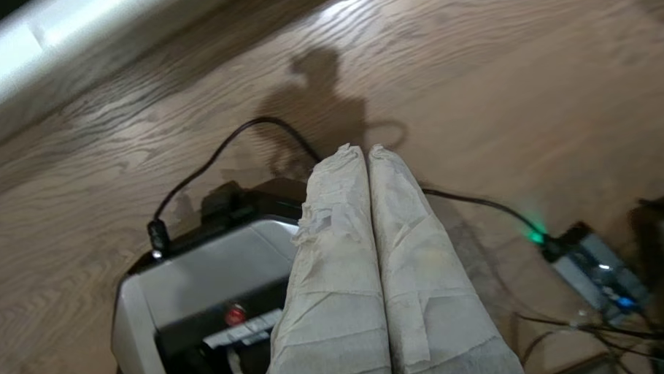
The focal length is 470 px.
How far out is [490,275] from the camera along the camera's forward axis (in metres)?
0.954

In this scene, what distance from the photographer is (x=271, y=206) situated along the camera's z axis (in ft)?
2.135

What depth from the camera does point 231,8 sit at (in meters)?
0.790

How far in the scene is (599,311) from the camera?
3.123ft
